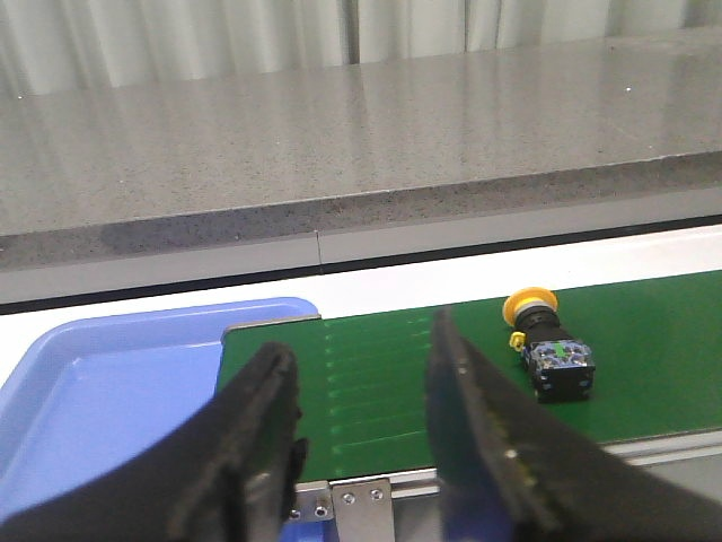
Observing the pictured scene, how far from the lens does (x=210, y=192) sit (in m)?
0.622

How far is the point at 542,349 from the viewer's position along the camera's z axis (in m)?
0.347

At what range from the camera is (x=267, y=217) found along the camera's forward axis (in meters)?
0.587

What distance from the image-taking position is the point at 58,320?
59.6cm

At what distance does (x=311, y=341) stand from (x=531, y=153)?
14.35 inches

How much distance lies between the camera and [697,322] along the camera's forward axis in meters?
0.398

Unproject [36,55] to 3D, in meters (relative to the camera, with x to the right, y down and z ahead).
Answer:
(-0.630, -0.368, 1.080)

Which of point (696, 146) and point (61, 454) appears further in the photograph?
point (696, 146)

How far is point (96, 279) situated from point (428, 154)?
1.325ft

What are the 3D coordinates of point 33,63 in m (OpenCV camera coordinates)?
(-0.640, -0.354, 1.086)

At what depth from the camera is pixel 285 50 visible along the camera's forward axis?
1.109 m

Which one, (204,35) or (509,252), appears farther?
(204,35)

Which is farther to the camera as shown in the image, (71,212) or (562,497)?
(71,212)

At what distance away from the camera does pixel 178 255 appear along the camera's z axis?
60.5 cm

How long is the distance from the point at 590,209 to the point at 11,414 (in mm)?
583

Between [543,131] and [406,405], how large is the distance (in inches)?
18.21

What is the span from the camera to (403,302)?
0.570 metres

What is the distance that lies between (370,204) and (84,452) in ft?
1.120

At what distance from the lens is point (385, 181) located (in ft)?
1.993

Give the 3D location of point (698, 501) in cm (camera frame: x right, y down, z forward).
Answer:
(3.8, 2.9, 6.2)

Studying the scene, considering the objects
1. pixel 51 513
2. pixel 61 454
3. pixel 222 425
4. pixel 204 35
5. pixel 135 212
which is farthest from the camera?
pixel 204 35

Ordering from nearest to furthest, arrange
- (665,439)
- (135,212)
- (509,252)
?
(665,439) < (135,212) < (509,252)

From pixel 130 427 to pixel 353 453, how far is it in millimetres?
221
